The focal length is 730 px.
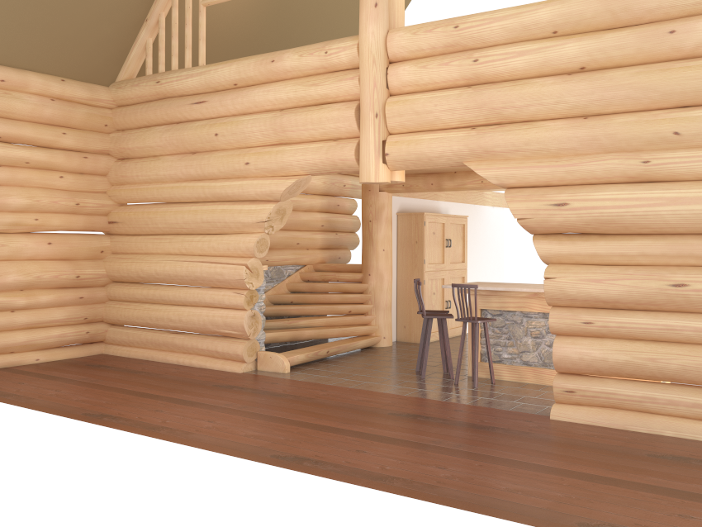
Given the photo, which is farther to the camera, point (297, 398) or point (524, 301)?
point (524, 301)

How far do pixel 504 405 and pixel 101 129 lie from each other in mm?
7779

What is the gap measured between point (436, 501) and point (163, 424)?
3324mm

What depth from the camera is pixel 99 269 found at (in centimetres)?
1190

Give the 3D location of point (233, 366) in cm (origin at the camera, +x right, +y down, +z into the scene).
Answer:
(-168, 146, 1046)

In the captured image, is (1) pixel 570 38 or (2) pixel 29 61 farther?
(2) pixel 29 61

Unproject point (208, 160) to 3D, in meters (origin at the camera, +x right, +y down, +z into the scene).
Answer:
(-2.09, -1.51, 10.69)

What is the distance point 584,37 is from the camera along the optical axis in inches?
301

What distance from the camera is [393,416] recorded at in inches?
308

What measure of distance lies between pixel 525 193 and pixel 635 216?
1194 millimetres

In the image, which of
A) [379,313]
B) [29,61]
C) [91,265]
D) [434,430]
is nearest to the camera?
[434,430]

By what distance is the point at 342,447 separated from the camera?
6.65m

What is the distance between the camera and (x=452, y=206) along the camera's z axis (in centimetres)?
1564

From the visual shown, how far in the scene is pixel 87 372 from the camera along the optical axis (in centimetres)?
1031

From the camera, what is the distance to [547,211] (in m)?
7.76

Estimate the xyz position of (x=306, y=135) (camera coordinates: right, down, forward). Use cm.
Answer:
(-59, -171, 972)

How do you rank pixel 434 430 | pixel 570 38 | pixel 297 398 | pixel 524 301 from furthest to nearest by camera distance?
pixel 524 301, pixel 297 398, pixel 570 38, pixel 434 430

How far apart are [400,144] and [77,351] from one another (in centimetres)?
640

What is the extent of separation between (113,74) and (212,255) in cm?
364

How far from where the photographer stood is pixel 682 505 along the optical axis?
522 cm

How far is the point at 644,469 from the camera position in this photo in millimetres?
6047

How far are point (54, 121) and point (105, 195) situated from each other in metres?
1.44
